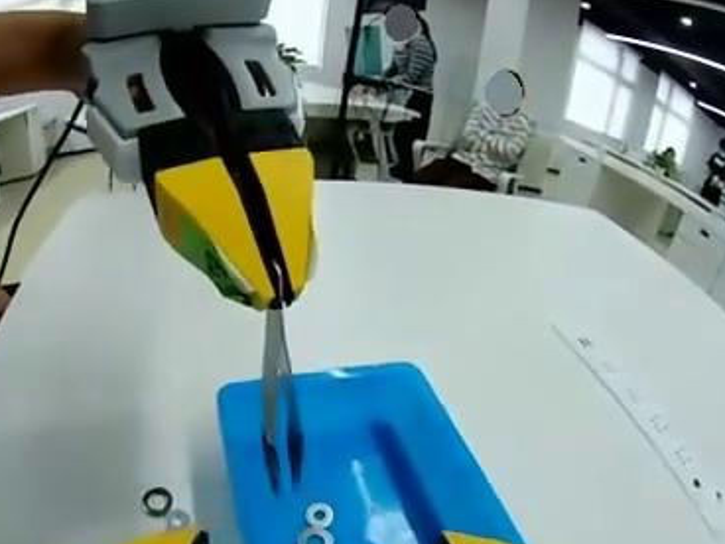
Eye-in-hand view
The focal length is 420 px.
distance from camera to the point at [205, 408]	0.257 m
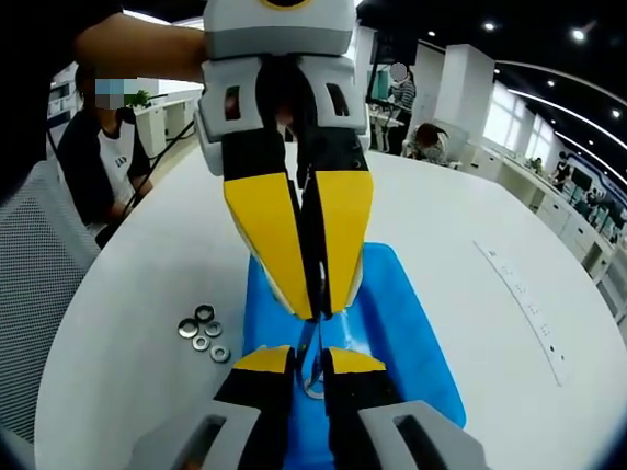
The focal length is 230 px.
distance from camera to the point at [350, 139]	0.086 m
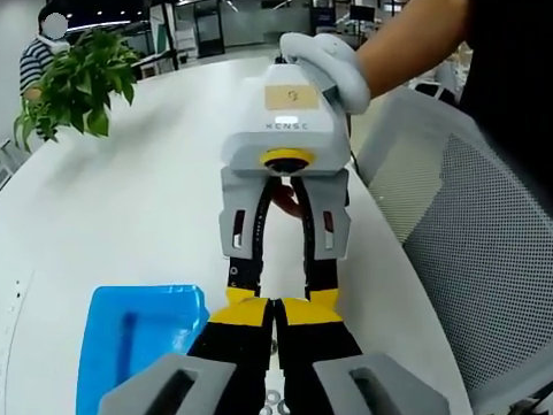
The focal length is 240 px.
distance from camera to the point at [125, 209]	0.357 m
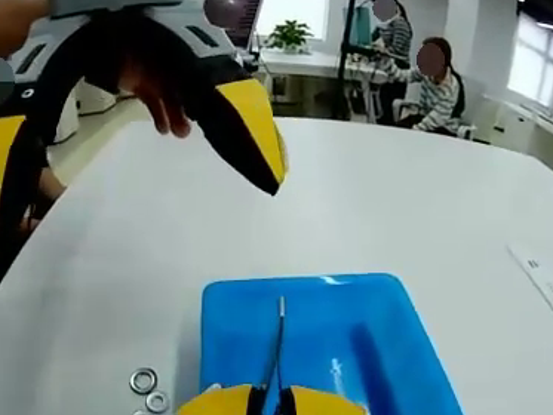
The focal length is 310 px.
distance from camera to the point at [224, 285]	0.173 m
